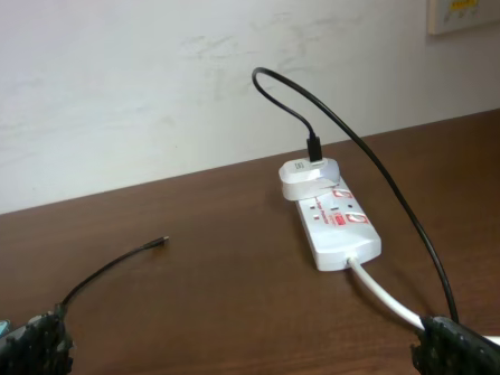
Input: What's the approach-axis offset to the white elongated power strip at (342,235) from the fingertips? Tell me briefly.
Output: Around 237 millimetres to go.
Input: What's the left-right separation from the fingertips to the white elongated power strip at (342,235)? Tell me briefly.
Output: About 95 millimetres right.
Input: How far does the hand need to go straight ahead to be even with the white adapter at (310,178)? Tell me briefly.
Output: 319 millimetres along the approach axis.
Input: Sideways distance, fingertips to the white adapter at (310,178)? Tell me briefly.
Output: Close to 74 millimetres right.
